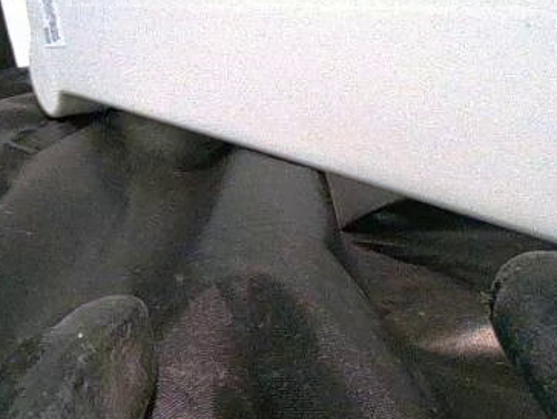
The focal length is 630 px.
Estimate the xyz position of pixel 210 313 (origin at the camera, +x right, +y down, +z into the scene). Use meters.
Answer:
(-0.013, 0.021, 0.123)

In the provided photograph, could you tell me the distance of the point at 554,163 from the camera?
0.119m

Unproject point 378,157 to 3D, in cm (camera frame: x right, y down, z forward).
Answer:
(2.4, -1.2, 15.3)

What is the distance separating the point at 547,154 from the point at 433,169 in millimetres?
27

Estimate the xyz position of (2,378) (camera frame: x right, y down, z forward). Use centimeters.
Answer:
(-3.1, 1.9, 7.0)

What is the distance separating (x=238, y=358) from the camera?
111mm

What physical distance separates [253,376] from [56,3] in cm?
21.4

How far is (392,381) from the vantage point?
3.99 inches

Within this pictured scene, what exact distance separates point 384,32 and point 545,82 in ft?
0.127

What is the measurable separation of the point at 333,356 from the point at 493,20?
0.069 meters

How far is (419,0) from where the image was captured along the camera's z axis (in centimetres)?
12.9

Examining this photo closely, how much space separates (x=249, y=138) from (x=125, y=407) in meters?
0.116

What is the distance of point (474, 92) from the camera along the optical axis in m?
0.126

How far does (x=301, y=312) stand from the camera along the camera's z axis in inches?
4.60

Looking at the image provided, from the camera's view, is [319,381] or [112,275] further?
[112,275]

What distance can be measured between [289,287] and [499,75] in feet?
0.189

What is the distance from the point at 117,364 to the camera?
0.083 metres

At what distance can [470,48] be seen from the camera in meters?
0.124

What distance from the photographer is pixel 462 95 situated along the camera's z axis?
0.129 m
